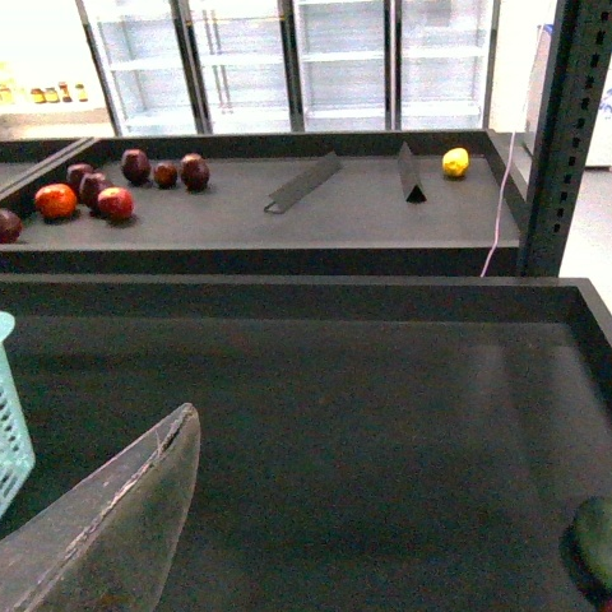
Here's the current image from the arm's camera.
Q1. what depth is the green oval fruit seen at (608, 550) at
Round it.
A1. Around 44 cm

Q2. pointing at the green oval fruit seen at (608, 550): required horizontal and vertical move
Round it.
A2. Right: 20 cm, then down: 33 cm

